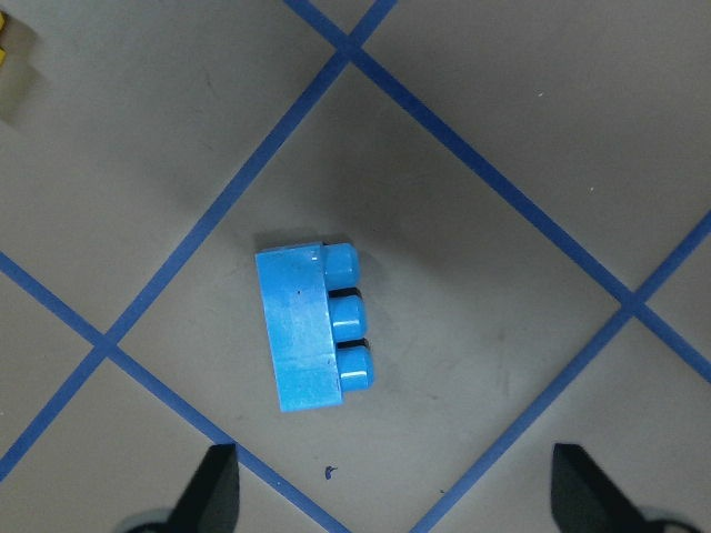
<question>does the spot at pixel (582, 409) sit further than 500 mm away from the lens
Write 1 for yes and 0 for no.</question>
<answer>0</answer>
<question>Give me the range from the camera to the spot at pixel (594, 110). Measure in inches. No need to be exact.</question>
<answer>12 in</answer>
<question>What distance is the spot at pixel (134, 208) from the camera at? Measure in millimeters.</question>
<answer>314 mm</answer>
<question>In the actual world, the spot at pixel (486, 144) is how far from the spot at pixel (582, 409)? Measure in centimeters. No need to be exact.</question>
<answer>18 cm</answer>
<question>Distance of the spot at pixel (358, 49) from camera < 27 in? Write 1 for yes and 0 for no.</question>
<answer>1</answer>
